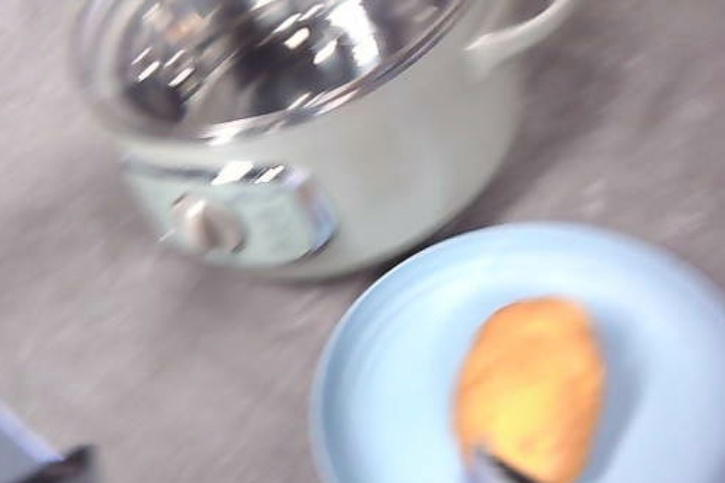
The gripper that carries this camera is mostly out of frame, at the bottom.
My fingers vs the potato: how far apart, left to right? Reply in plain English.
From here, 4.1 inches right.
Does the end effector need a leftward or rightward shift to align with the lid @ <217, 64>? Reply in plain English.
Left, judging by the image.
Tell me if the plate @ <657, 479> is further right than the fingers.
Yes.
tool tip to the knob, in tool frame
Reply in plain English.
The fingertips need to go 1.6 inches left, 0.1 inches up and 8.8 inches forward.
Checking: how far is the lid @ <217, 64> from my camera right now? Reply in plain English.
Maybe 17.7 inches.
